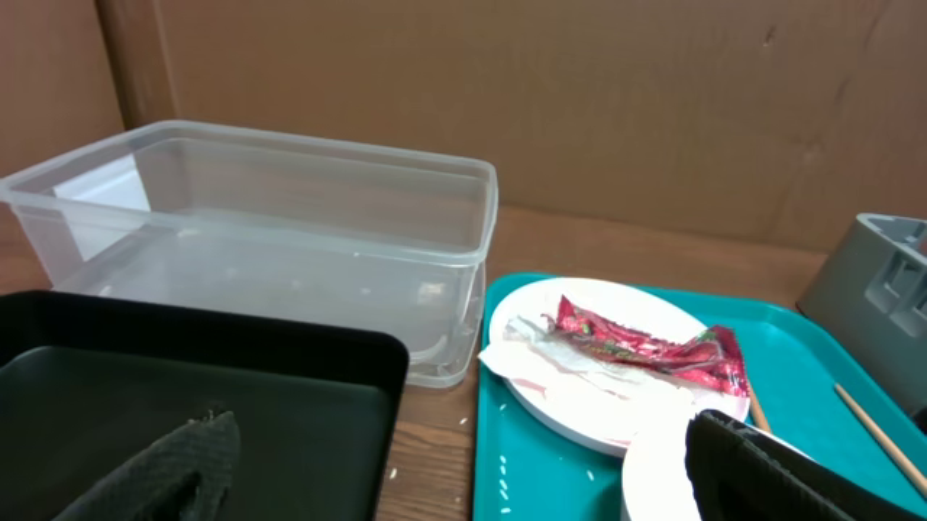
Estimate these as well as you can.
If someone wants the gripper to back off from the red shiny snack wrapper, which way, left or right, should they move it in the camera's view?
left
Would turning the camera left reduce the error in centring the plate at pixel x=629, y=306?
no
Measured horizontally, which side edge of the photo is a shorter distance from the red shiny snack wrapper: right or left?
right
